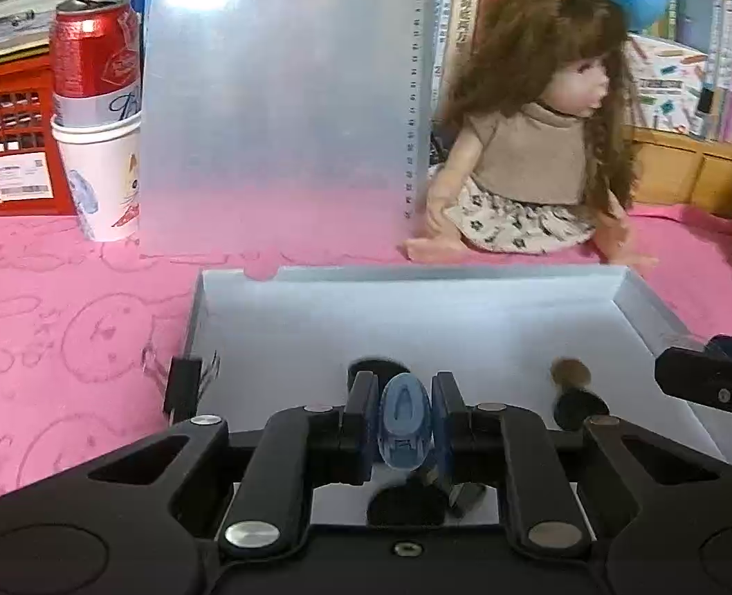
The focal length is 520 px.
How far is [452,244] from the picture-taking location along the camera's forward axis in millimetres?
380

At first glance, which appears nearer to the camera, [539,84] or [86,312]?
[86,312]

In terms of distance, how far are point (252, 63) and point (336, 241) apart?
0.147 metres

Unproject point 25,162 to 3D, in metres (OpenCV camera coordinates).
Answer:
(-0.296, -0.109, 0.364)

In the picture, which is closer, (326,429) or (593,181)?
(326,429)

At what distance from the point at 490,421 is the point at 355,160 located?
1.010 feet

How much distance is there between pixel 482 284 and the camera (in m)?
0.328

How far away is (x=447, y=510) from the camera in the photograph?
0.214 metres

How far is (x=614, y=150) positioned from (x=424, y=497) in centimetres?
32.4

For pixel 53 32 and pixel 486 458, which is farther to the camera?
pixel 53 32

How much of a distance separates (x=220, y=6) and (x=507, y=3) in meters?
0.211

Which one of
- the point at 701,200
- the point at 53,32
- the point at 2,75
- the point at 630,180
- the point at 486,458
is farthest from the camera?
the point at 701,200

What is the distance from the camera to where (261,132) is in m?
0.358

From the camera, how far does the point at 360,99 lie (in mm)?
370

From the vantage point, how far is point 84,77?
0.279 metres

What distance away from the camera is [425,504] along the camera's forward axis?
0.694 feet

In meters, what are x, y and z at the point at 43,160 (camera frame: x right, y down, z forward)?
(-0.277, -0.109, 0.367)

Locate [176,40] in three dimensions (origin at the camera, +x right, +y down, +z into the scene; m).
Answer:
(-0.140, -0.181, 0.321)

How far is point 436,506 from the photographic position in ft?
0.694

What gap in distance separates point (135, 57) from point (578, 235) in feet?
1.221

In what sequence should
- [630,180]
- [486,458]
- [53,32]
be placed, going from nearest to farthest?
1. [486,458]
2. [53,32]
3. [630,180]

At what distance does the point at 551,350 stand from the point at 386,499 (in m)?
0.154

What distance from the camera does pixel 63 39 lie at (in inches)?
10.26
